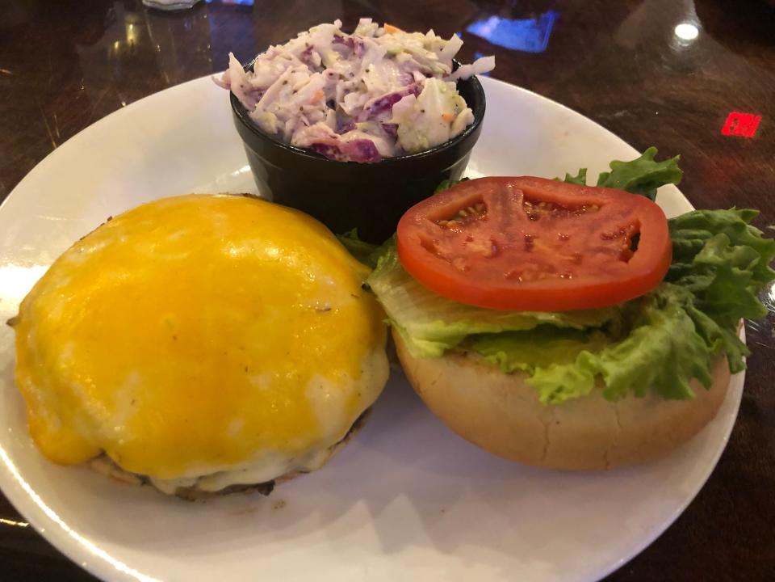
Please tell me the depth of the surface at (731,232) as seen from the camera. [inches] No need to be exact. Don't use digits.
Answer:
Eleven inches
From this vantage point, how far off is the hamburger seen at (199,347), in inches? No need to be exact. Don't use digits.
Answer:
Ten inches
Tell me whether the toasted bun seen at (560,425) is closer to the camera than the black ramekin. Answer yes or no.
Answer:
Yes
What's the depth of the tomato slice in this frame, in inches? No need to be exact. Don't use digits.
Answer:
Eleven inches
Distance of the shredded cabbage from camera < 28 inches? Answer yes or no.
Answer:
Yes
I'd like the distance from the camera to the surface at (33,387). [inches] No need to be exact. Don't use digits.
Answer:
Eleven inches
I want to know how far the surface at (222,290) is from the camera. [inches] No need to be exact. Don't use digits.
Answer:
Eleven inches
If I'm looking through this camera, how far away is the surface at (701,120), in inches? No need to be exact. Don't use digits.
Answer:
Eighteen inches
